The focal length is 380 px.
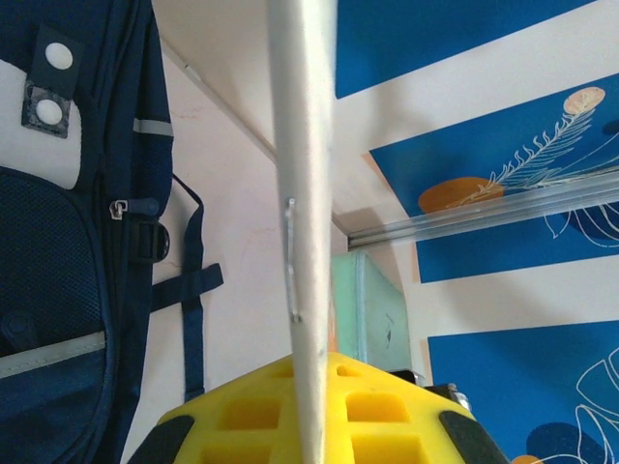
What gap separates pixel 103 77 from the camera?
25.2 centimetres

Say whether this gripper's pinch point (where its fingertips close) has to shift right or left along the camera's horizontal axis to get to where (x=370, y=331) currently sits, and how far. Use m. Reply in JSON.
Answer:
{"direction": "right", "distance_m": 0.089}

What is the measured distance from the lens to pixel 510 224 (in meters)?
0.767

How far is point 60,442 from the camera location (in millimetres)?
190

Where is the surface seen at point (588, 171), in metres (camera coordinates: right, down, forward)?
(0.501, -0.105, 0.678)

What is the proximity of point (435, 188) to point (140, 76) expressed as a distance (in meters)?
0.576

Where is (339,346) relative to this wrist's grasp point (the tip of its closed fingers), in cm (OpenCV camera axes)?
(4.1, 13.3, 45.1)

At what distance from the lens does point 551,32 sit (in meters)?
0.443

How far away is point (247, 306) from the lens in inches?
18.15

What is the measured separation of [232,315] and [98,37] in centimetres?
29.6

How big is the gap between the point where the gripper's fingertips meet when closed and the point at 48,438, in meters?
0.174

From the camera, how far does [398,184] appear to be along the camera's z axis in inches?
28.40

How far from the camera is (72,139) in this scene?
0.235 metres

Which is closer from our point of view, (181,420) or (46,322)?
(181,420)

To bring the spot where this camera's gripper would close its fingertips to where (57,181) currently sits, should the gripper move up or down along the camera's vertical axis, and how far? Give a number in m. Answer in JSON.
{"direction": "up", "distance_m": 0.064}

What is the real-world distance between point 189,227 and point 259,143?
0.253 m

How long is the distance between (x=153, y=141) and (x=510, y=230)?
70.2 centimetres

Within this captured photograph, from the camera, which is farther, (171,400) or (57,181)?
(171,400)

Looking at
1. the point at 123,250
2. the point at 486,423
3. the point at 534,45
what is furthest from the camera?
the point at 486,423

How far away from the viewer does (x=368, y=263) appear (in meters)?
0.622

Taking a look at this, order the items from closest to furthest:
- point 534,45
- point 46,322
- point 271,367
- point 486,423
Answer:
point 271,367
point 46,322
point 534,45
point 486,423

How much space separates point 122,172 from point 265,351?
290mm

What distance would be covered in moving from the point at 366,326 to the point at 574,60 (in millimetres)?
442

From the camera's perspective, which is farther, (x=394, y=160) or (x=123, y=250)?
(x=394, y=160)

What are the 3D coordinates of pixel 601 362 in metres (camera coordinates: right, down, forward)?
(0.472, 0.216, 0.611)

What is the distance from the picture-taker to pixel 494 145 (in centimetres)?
62.1

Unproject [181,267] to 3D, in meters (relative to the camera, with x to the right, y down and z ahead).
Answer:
(-0.128, 0.037, 0.376)
